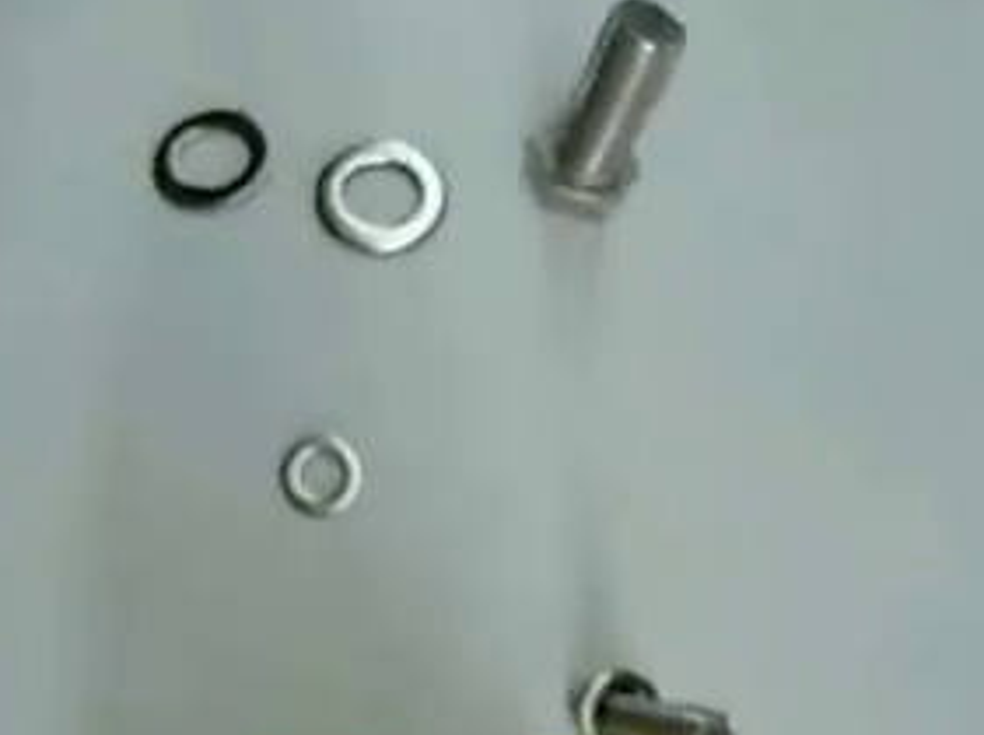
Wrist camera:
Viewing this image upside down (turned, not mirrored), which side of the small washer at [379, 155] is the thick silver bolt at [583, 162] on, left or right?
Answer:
left
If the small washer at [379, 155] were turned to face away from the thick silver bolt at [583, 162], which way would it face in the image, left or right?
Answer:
left
